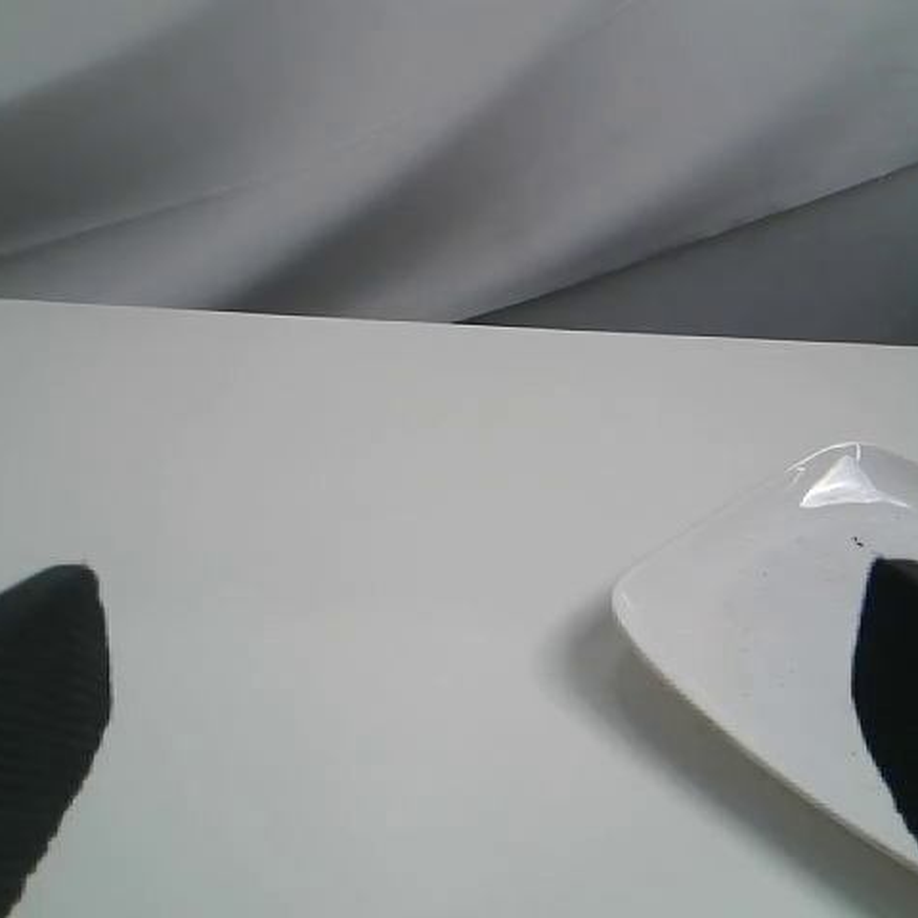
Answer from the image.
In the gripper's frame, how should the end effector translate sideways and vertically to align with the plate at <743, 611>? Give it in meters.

0.113 meters to the right / 0.147 meters down

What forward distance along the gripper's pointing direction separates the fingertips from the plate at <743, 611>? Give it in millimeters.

247 millimeters

